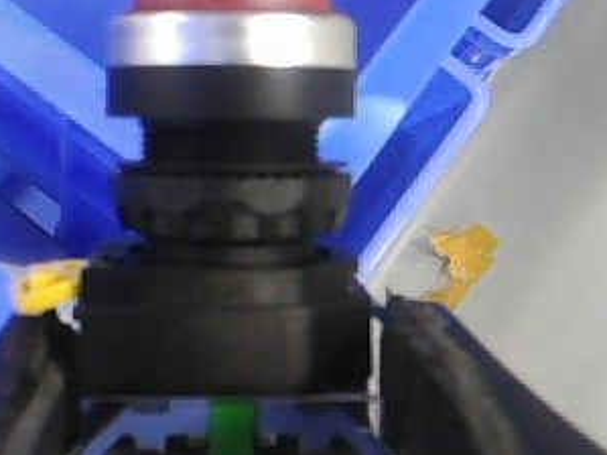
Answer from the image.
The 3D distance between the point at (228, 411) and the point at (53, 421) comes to 19 mm.
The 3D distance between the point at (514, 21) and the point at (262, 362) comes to 944 mm.
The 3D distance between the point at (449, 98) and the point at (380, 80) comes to 696 mm.
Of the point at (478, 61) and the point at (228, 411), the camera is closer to the point at (228, 411).
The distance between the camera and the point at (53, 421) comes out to 105 mm.
